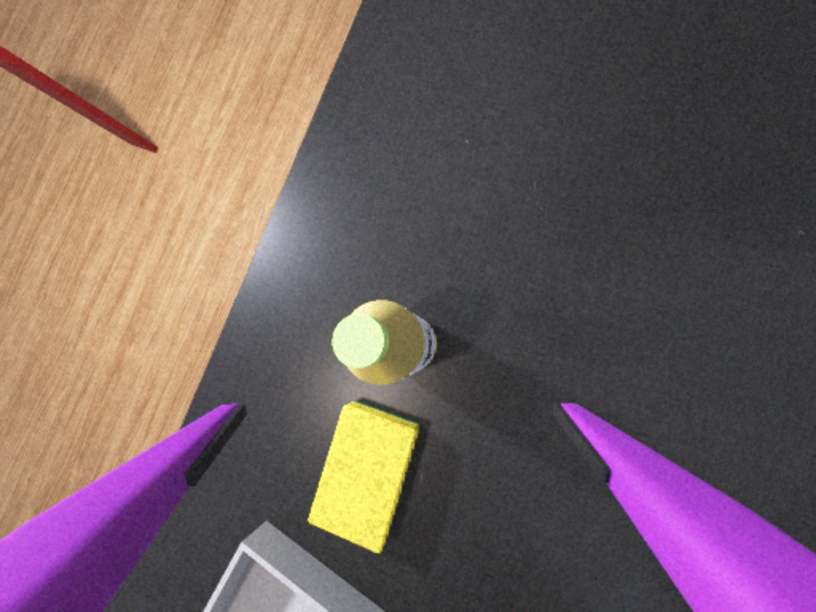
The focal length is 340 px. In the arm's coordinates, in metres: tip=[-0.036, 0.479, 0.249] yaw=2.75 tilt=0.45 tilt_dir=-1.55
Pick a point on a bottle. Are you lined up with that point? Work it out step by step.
Bottle: pixel (372, 343)
Where the gripper would land: (446, 366)
Gap right in the picture ~ -0.030 m
Gap up in the picture ~ 0.021 m
Picture right, in the arm's axes = (cos(yaw), sin(yaw)) = (cos(2.75), sin(2.75)) = (-0.924, 0.382)
Picture up, in the arm's axes = (-sin(yaw), cos(yaw)) = (-0.382, -0.924)
Move = gap right * picture right + gap up * picture up = -0.030 * (-0.924, 0.382) + 0.021 * (-0.382, -0.924) = (0.020, -0.031) m
New position = tip + move = (-0.036, 0.479) + (0.020, -0.031) = (-0.016, 0.448) m
Length of the move = sqrt(0.020**2 + (-0.031)**2) = 0.037 m
Lined up (within 0.02 m)? 0.037 >= 0.02, so no
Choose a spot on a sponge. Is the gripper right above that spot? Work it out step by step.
Sponge: pixel (364, 475)
Where the gripper would land: (446, 366)
Gap right in the picture ~ -0.074 m
Gap up in the picture ~ -0.098 m
Picture right, in the arm's axes = (cos(yaw), sin(yaw)) = (cos(2.75), sin(2.75)) = (-0.924, 0.382)
Picture up, in the arm's axes = (-sin(yaw), cos(yaw)) = (-0.382, -0.924)
Move = gap right * picture right + gap up * picture up = -0.074 * (-0.924, 0.382) + (-0.098) * (-0.382, -0.924) = (0.106, 0.062) m
New position = tip + move = (-0.036, 0.479) + (0.106, 0.062) = (0.070, 0.541) m
Length of the move = sqrt(0.106**2 + 0.062**2) = 0.123 m
Lined up (within 0.02 m)? 0.123 >= 0.02, so no
